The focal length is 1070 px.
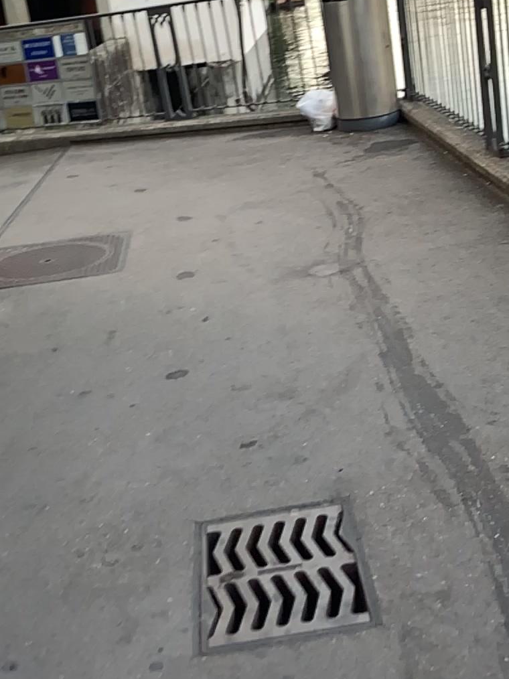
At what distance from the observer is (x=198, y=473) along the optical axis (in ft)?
10.3

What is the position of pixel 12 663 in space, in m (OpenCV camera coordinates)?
(-0.52, 0.70, 2.42)

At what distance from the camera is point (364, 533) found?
8.88 feet

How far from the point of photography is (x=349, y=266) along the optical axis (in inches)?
187

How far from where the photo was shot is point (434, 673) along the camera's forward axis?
219 centimetres

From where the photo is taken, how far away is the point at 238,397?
3.61 m

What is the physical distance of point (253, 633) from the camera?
2406 millimetres

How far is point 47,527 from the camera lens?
2.95 m

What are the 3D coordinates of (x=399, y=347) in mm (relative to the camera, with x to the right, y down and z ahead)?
(515, 27, 3811)

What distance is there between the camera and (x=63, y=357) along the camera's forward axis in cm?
416

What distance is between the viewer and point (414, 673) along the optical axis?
2196 mm
